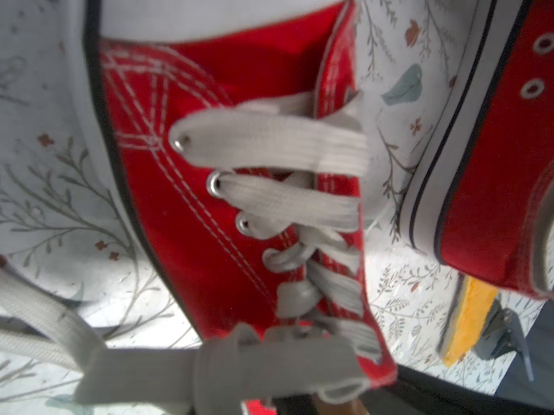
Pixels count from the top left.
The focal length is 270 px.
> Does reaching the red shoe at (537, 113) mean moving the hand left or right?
right
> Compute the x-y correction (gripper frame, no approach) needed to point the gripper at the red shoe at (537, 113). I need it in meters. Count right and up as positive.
0.144, 0.069
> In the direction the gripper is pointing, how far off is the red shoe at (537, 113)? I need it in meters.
0.078
